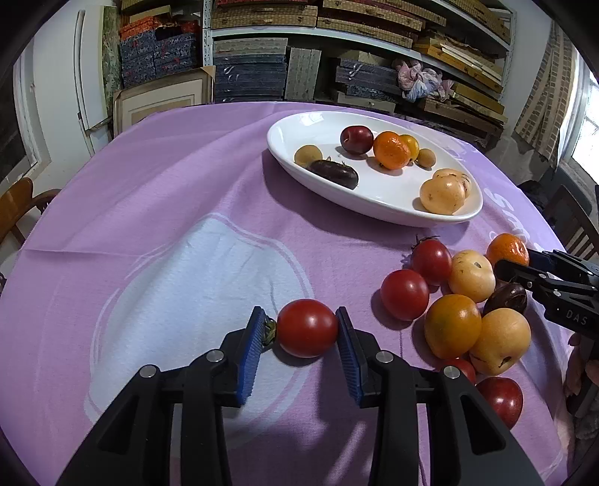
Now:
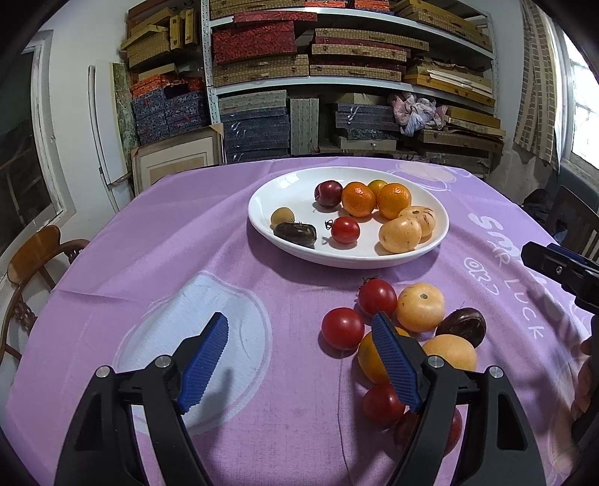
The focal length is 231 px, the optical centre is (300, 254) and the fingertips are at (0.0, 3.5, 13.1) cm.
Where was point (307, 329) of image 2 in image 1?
[357, 291]
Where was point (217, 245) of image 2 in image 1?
[227, 183]
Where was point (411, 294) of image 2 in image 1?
[466, 261]
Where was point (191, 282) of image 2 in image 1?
[198, 227]
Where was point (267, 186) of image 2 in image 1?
[287, 120]
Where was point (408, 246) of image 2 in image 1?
[453, 209]
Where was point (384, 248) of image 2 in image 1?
[424, 206]
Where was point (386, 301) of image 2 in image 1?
[444, 266]
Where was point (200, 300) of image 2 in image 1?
[211, 252]
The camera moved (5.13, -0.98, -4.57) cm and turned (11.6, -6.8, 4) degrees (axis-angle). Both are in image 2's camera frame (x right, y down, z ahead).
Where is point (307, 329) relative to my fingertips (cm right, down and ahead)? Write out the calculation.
Same point in image 1: (357, 291)
Lens distortion: small
Without the rotation = (357, 291) rotated by (-11.6, 6.8, -4) degrees = (396, 338)
Shift in x = 396 - 307 = 89 px
Pixels from centre = 396 - 300 = 96 px
Depth = (focal length · move right - pixels from centre · move ahead) / shift = (231 · 5.13 - 96 · (-4.57)) / 89 = (1185.03 - (-438.72)) / 89 = 1623.75 / 89 = 18.2 cm
Right of the camera ≈ 0.5 cm
Down from the camera ≈ 6.1 cm
From the fingertips = (right, down, depth) - fingertips = (0.5, 6.1, 18.2) - (0.0, 3.5, 13.1) = (0.5, 2.6, 5.1) cm
If I closed now, would that point be between the fingertips? no
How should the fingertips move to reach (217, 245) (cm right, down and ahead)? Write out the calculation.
Same point in image 1: (227, 183)
Lens distortion: small
Without the rotation = (227, 183) rotated by (-11.6, 6.8, -4) degrees = (256, 237)
Shift in x = 256 - 217 = 39 px
Pixels from centre = 256 - 300 = -44 px
Depth = (focal length · move right - pixels from centre · move ahead) / shift = (231 · 5.13 - (-44) · (-4.57)) / 39 = (1185.03 - 201.08) / 39 = 983.95 / 39 = 25.2 cm
Right of the camera ≈ -9.5 cm
Down from the camera ≈ -1.1 cm
From the fingertips = (right, down, depth) - fingertips = (-9.5, -1.1, 25.2) - (0.0, 3.5, 13.1) = (-9.5, -4.6, 12.1) cm
If I closed now, would that point be between the fingertips? no
